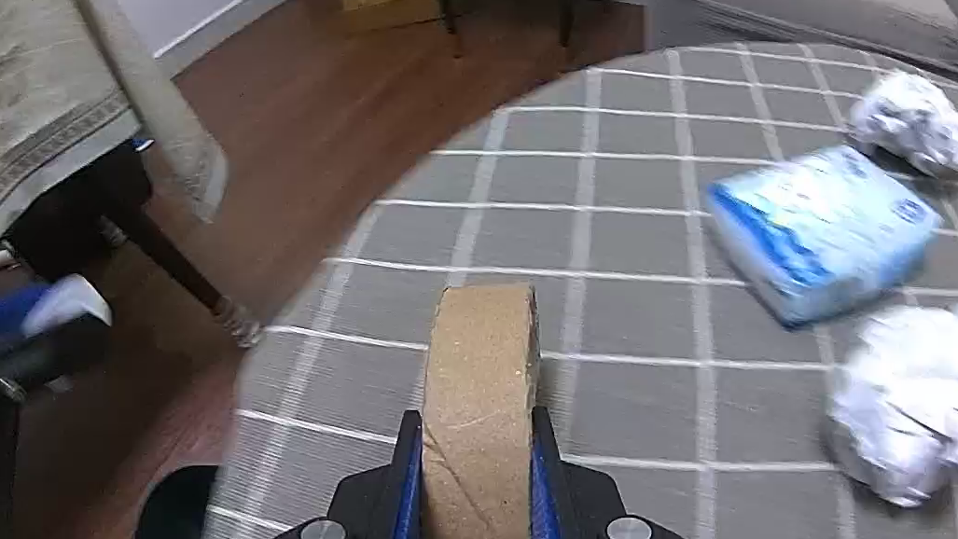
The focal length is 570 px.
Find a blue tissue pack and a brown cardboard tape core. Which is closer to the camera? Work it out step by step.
Blue tissue pack: pixel (820, 229), depth: about 16.0 cm
Brown cardboard tape core: pixel (483, 343), depth: about 11.3 cm
Compare the depths: 11.3 < 16.0
Answer: brown cardboard tape core
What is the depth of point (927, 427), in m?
0.099
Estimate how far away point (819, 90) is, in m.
0.242
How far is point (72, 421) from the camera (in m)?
0.809
